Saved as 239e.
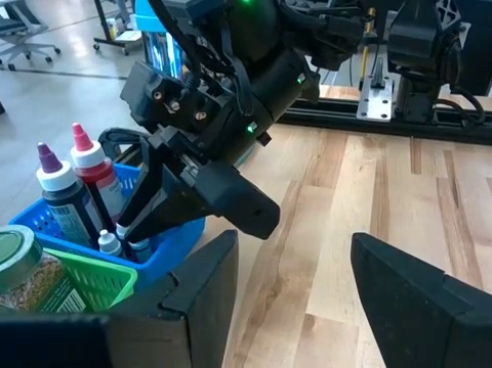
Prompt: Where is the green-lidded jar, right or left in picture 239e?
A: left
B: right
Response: A

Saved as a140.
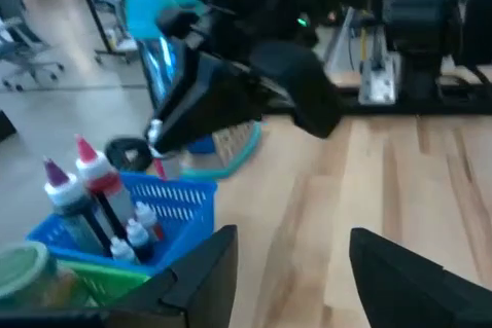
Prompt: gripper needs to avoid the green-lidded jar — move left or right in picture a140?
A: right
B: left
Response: A

